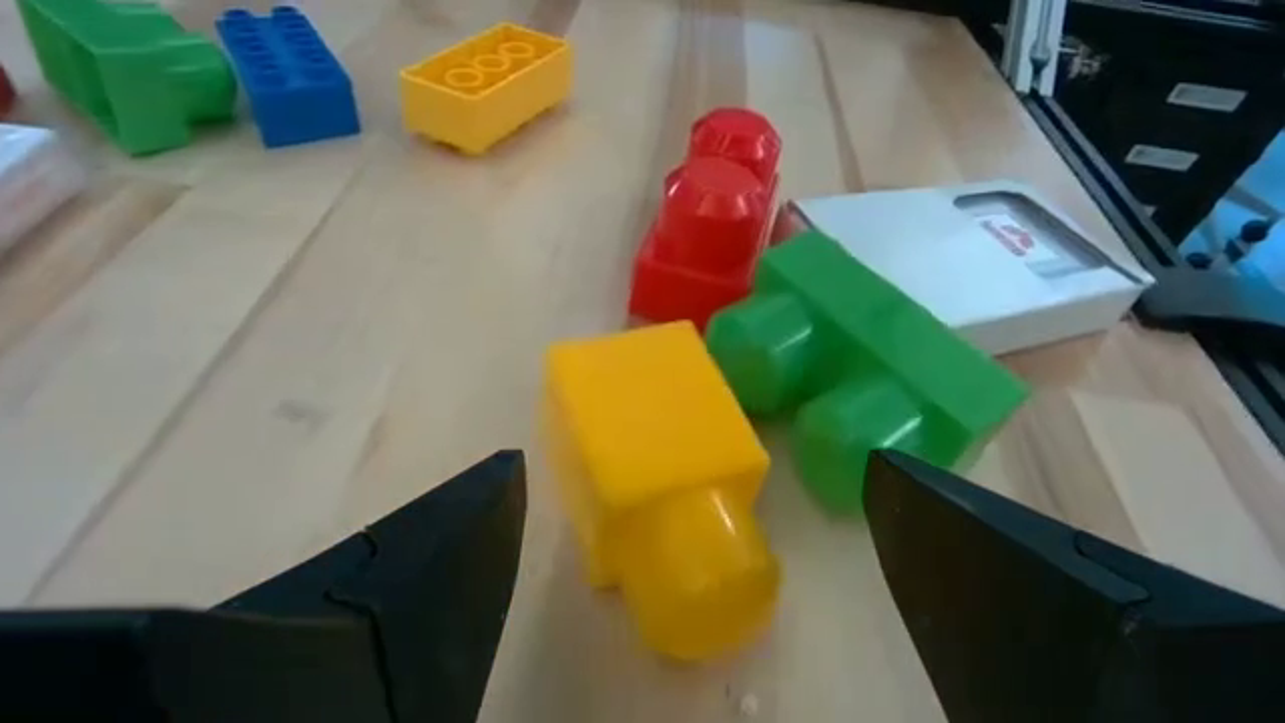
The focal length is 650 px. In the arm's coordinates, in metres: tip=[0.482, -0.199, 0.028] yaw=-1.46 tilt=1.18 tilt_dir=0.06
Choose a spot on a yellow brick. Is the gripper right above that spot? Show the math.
Yellow brick: pixel (653, 483)
Going straight down, the gripper lands at: (706, 481)
Error right in the picture ≈ -0.009 m
Error up in the picture ≈ -0.001 m
Picture right, in the arm's axes = (cos(yaw), sin(yaw)) = (cos(-1.46), sin(-1.46)) = (0.111, -0.994)
Picture up, in the arm's axes = (-sin(yaw), cos(yaw)) = (0.994, 0.111)
Move = error right * picture right + error up * picture up = -0.009 * (0.111, -0.994) + (-0.001) * (0.994, 0.111) = (-0.002, 0.009) m
New position = tip + move = (0.482, -0.199) + (-0.002, 0.009) = (0.480, -0.190) m
Distance to move = sqrt((-0.002)^2 + 0.009^2) = 0.009 m
Lined up (within 0.02 m)? 0.009 < 0.02, so yes
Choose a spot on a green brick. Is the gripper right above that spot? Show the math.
Green brick: pixel (864, 372)
Going straight down, the gripper lands at: (706, 481)
Error right in the picture ≈ 0.037 m
Error up in the picture ≈ 0.033 m
Picture right, in the arm's axes = (cos(yaw), sin(yaw)) = (cos(-1.46), sin(-1.46)) = (0.111, -0.994)
Picture up, in the arm's axes = (-sin(yaw), cos(yaw)) = (0.994, 0.111)
Move = error right * picture right + error up * picture up = 0.037 * (0.111, -0.994) + 0.033 * (0.994, 0.111) = (0.037, -0.033) m
New position = tip + move = (0.482, -0.199) + (0.037, -0.033) = (0.519, -0.232) m
Distance to move = sqrt(0.037^2 + (-0.033)^2) = 0.050 m
Lined up (within 0.02 m)? 0.050 >= 0.02, so no
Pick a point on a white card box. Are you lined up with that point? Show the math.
White card box: pixel (964, 262)
Going straight down, the gripper lands at: (706, 481)
Error right in the picture ≈ 0.080 m
Error up in the picture ≈ 0.086 m
Picture right, in the arm's axes = (cos(yaw), sin(yaw)) = (cos(-1.46), sin(-1.46)) = (0.111, -0.994)
Picture up, in the arm's axes = (-sin(yaw), cos(yaw)) = (0.994, 0.111)
Move = error right * picture right + error up * picture up = 0.080 * (0.111, -0.994) + 0.086 * (0.994, 0.111) = (0.094, -0.070) m
New position = tip + move = (0.482, -0.199) + (0.094, -0.070) = (0.576, -0.269) m
Distance to move = sqrt(0.094^2 + (-0.070)^2) = 0.117 m
Lined up (within 0.02 m)? 0.117 >= 0.02, so no
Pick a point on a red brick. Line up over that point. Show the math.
Red brick: pixel (701, 211)
Going straight down, the gripper lands at: (706, 481)
Error right in the picture ≈ 0.002 m
Error up in the picture ≈ 0.075 m
Picture right, in the arm's axes = (cos(yaw), sin(yaw)) = (cos(-1.46), sin(-1.46)) = (0.111, -0.994)
Picture up, in the arm's axes = (-sin(yaw), cos(yaw)) = (0.994, 0.111)
Move = error right * picture right + error up * picture up = 0.002 * (0.111, -0.994) + 0.075 * (0.994, 0.111) = (0.075, 0.006) m
New position = tip + move = (0.482, -0.199) + (0.075, 0.006) = (0.557, -0.193) m
Distance to move = sqrt(0.075^2 + 0.006^2) = 0.075 m
Lined up before the move (within 0.02 m)? 0.075 >= 0.02, so no
